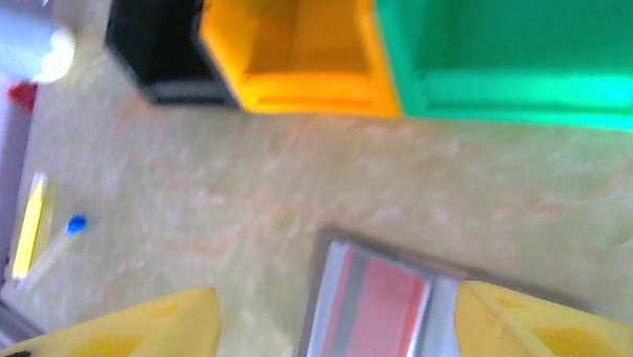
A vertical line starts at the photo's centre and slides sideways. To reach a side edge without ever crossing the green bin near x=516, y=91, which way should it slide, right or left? left
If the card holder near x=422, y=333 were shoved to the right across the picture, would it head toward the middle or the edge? the edge
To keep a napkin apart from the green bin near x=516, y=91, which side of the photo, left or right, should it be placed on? left
